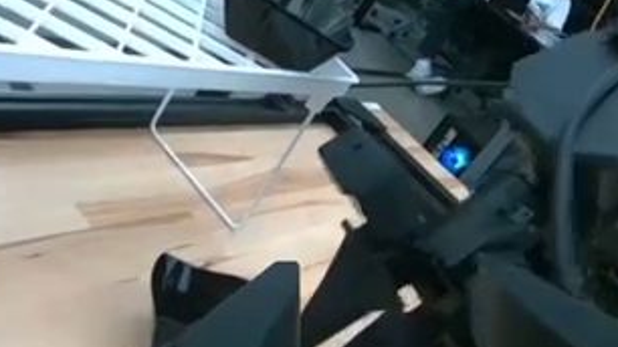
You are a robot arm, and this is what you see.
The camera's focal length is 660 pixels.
distant one of pixel (x=560, y=327), pixel (x=132, y=29) = pixel (x=132, y=29)
pixel (x=110, y=9) range from camera = 35.3 centimeters
deeper object, pixel (x=19, y=113) vs pixel (x=398, y=39) = pixel (x=398, y=39)
more distant: pixel (x=368, y=17) or pixel (x=489, y=281) = pixel (x=368, y=17)
real distance pixel (x=132, y=29) to pixel (x=489, y=281) = 28.9 centimeters
